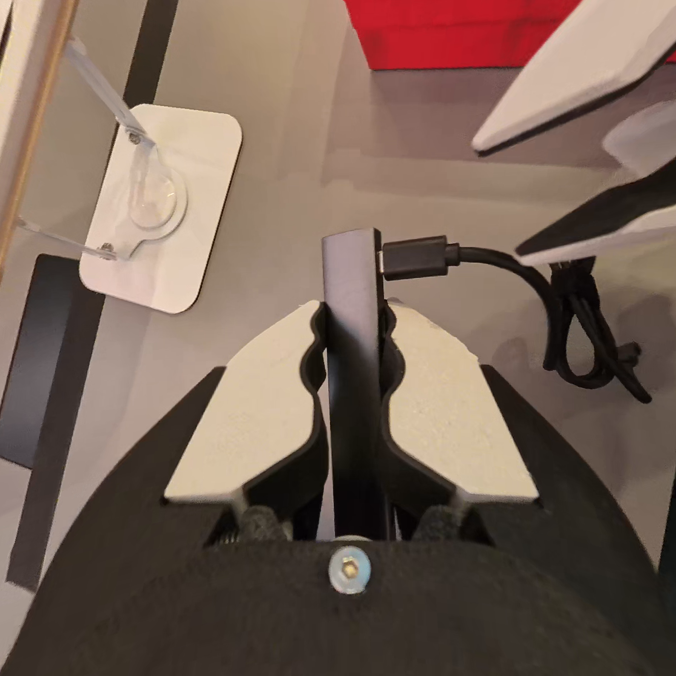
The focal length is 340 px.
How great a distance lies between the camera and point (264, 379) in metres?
0.089

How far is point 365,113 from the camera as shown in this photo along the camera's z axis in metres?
0.340

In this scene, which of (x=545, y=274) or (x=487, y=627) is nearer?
(x=487, y=627)

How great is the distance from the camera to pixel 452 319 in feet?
1.004

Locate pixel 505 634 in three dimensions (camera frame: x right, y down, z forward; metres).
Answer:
(0.021, 0.037, 0.043)

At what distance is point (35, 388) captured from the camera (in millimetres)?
434

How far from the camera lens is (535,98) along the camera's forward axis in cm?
6.8

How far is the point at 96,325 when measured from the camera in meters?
0.415

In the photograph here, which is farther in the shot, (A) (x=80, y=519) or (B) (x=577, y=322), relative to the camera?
(B) (x=577, y=322)

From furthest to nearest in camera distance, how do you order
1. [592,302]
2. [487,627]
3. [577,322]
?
[577,322] → [592,302] → [487,627]

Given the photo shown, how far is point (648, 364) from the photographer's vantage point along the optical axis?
0.861 ft

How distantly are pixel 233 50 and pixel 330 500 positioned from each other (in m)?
0.494

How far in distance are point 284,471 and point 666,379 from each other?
1.082 ft

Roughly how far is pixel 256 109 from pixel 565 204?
1.078ft

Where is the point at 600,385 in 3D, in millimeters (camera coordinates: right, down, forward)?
(180, 33, 227)

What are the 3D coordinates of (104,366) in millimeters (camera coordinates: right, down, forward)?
(-267, 33, 408)

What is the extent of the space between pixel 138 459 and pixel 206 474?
0.050ft

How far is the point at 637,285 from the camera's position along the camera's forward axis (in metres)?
0.267

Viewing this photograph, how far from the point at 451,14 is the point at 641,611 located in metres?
0.363

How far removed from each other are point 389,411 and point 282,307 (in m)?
0.286

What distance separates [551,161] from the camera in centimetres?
29.0

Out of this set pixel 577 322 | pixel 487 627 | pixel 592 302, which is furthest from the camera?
pixel 577 322

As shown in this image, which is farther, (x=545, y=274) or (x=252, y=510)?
(x=545, y=274)
